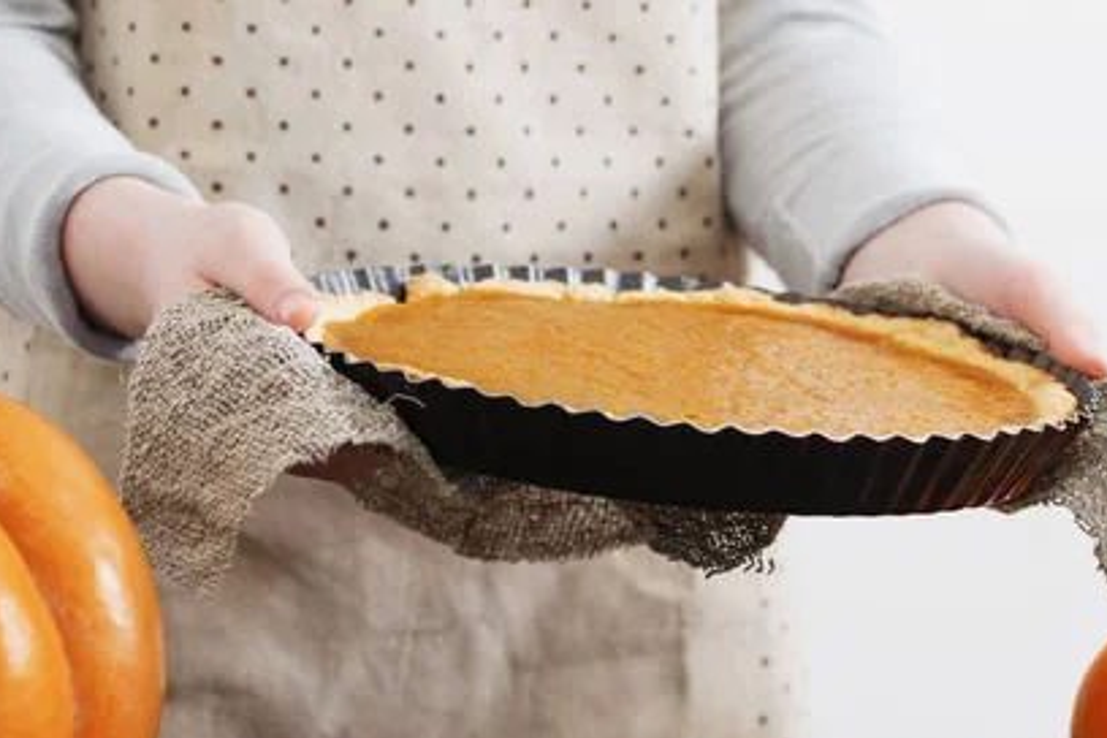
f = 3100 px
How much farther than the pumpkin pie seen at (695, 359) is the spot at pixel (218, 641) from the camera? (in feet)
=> about 0.9 feet
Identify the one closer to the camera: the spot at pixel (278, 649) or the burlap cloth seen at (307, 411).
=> the burlap cloth seen at (307, 411)
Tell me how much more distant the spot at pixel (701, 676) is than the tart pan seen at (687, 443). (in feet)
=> about 1.5 feet
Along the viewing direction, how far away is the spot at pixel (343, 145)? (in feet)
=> about 4.5 feet
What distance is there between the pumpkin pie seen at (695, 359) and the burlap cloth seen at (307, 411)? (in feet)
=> about 0.5 feet
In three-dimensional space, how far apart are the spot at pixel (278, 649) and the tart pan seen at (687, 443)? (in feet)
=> about 1.5 feet
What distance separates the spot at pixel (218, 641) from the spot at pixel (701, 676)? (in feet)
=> about 0.7 feet
